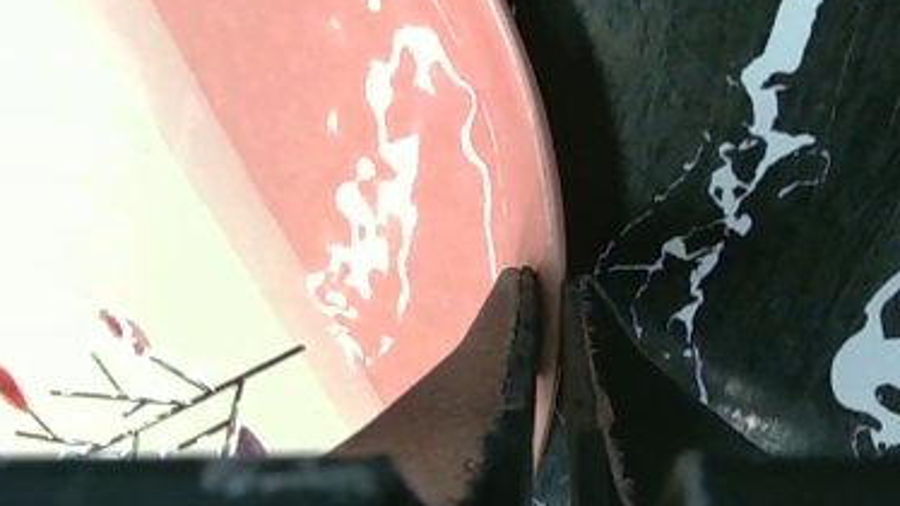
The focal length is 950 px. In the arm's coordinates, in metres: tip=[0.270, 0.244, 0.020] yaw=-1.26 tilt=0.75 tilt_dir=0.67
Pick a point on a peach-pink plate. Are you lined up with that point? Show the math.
Peach-pink plate: pixel (164, 138)
Spot straight below the gripper: (551, 297)
Error right in the picture ≈ -0.072 m
Error up in the picture ≈ 0.023 m
Picture right, in the arm's axes = (cos(yaw), sin(yaw)) = (cos(-1.26), sin(-1.26)) = (0.306, -0.952)
Picture up, in the arm's axes = (-sin(yaw), cos(yaw)) = (0.952, 0.306)
Move = error right · picture right + error up · picture up = -0.072 · (0.306, -0.952) + 0.023 · (0.952, 0.306) = (0.000, 0.076) m
Target = tip + move = (0.270, 0.244) + (0.000, 0.076) = (0.270, 0.320) m
Length of the move = √(0.000² + 0.076²) = 0.076 m
Lined up (within 0.02 m)? 0.076 ≥ 0.02, so no
